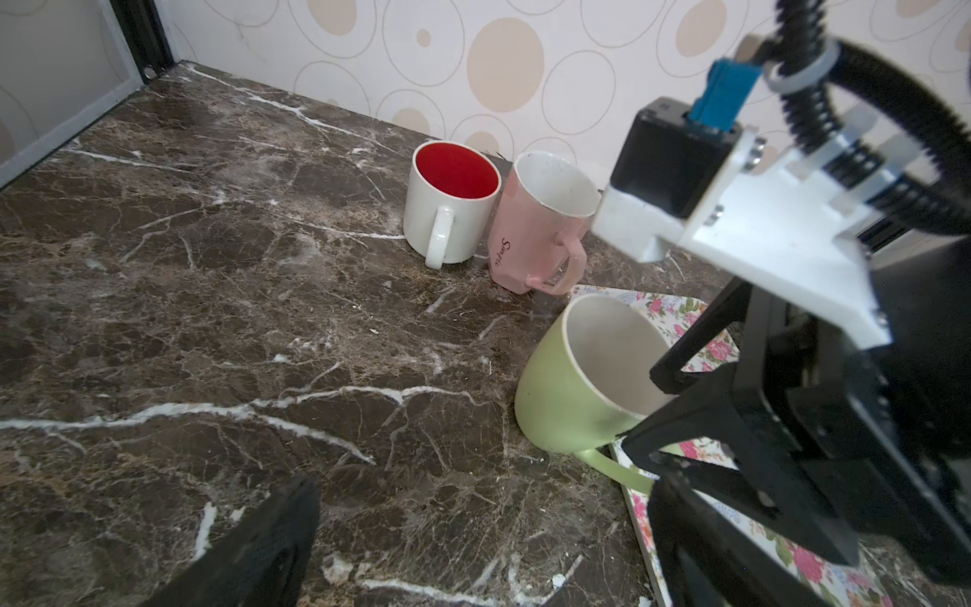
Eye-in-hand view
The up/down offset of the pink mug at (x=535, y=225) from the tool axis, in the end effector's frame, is 1.6 cm up.
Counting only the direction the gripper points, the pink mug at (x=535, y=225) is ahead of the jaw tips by 20.7 cm.
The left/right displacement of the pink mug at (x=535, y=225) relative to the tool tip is 4.3 cm to the right.
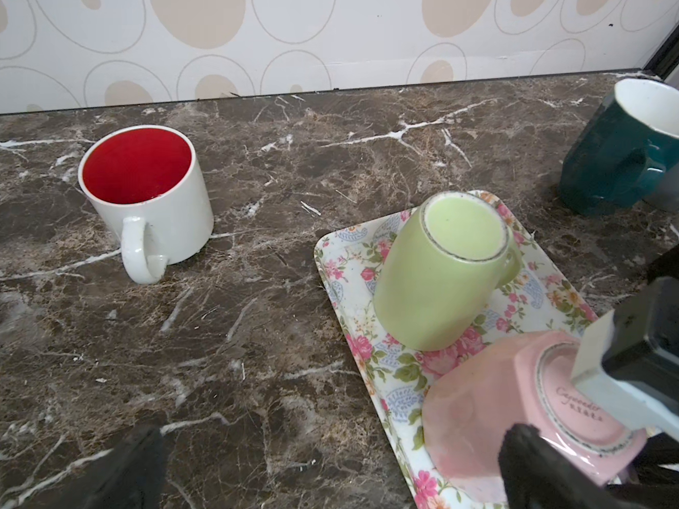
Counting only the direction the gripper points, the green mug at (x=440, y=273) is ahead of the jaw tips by 12.3 cm.
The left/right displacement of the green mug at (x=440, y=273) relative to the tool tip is 6.8 cm to the right.
